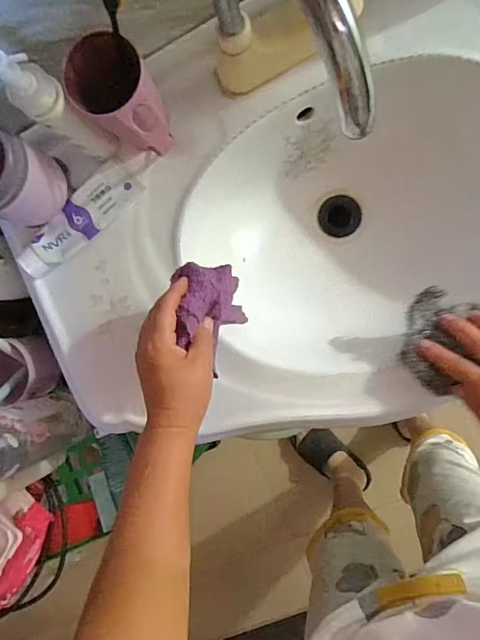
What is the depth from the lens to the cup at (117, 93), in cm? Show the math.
Edge pixels: (93, 32), (160, 155)
Real size parallel to the image plane ~ 14.4 cm
Size in the image = sqrt((160 - 93)**2 + (155 - 32)**2) = 140 px
Focal length ~ 440 px
Depth = focal length * real size / size in the image = 440 * 14.4 / 140 = 45.3 cm
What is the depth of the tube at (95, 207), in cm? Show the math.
Edge pixels: (26, 273), (149, 151)
Real size parallel to the image plane ~ 20.1 cm
Size in the image = sqrt((149 - 26)**2 + (273 - 151)**2) = 173 px
Depth = focal length * real size / size in the image = 440 * 20.1 / 173 = 51.1 cm
